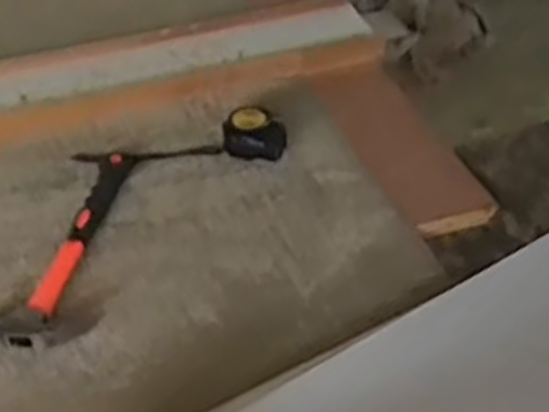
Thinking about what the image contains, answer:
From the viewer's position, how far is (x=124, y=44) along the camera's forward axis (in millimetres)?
1166

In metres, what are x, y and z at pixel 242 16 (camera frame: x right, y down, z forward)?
(-0.039, -0.224, 1.197)

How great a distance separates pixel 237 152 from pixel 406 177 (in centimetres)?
19.0

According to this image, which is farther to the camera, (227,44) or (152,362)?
(227,44)

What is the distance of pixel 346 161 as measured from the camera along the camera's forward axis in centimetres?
101.6

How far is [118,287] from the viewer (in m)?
0.887

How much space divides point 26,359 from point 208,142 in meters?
0.329

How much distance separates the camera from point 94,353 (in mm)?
825

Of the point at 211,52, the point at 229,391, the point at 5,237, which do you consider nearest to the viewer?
the point at 229,391

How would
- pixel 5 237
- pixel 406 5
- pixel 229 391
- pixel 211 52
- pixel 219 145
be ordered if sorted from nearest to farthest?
pixel 229 391 → pixel 5 237 → pixel 219 145 → pixel 211 52 → pixel 406 5

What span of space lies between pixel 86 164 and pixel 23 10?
0.364 metres

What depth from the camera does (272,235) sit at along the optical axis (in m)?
0.935

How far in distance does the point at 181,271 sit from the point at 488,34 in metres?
2.061

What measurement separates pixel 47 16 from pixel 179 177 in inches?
15.30

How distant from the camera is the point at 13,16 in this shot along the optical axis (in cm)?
126.0

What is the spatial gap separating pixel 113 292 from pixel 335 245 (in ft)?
0.679

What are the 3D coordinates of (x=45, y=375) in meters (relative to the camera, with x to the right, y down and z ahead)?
(-0.187, 0.139, 0.806)

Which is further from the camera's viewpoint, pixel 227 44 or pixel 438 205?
pixel 227 44

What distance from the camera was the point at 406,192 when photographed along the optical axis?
1065 mm

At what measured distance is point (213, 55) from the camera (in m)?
1.155

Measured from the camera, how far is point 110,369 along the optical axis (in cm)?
81.2

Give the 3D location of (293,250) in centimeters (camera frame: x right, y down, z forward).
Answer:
(1.7, 4.1, 92.0)
